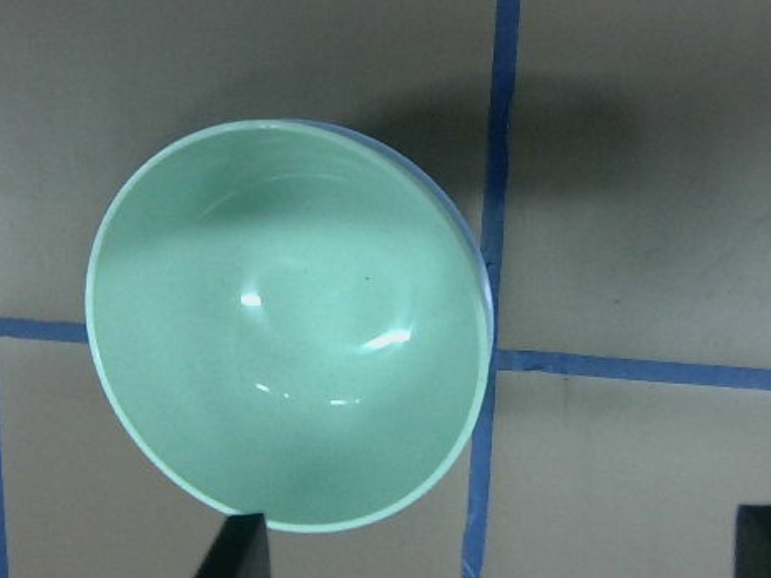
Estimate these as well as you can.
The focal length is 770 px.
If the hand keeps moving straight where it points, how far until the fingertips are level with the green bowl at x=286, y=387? roughly 18.0 cm
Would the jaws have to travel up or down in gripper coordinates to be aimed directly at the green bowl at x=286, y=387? down
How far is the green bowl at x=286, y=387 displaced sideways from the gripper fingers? 8.1 cm left
